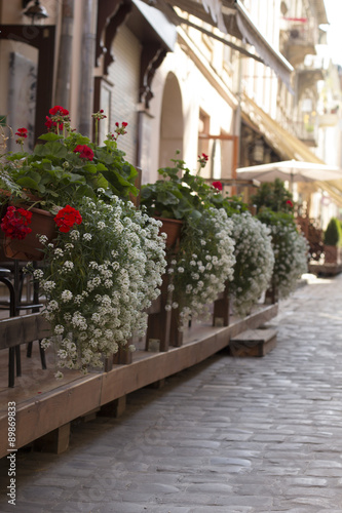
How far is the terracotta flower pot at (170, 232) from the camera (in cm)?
590.6
